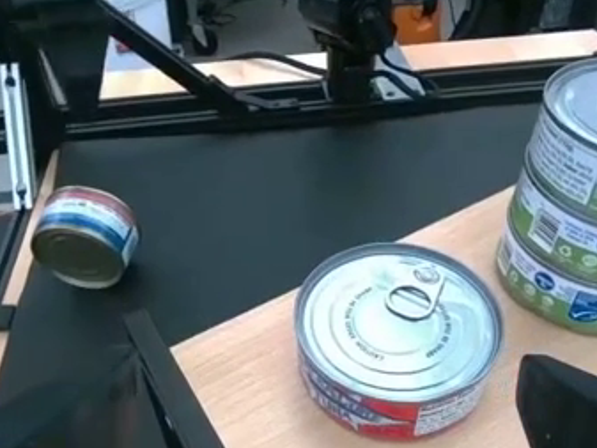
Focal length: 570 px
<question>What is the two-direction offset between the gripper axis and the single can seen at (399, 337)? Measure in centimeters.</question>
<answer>right by 3.8, down by 5.1</answer>
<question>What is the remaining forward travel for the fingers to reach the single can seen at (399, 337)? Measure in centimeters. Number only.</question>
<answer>11.5</answer>
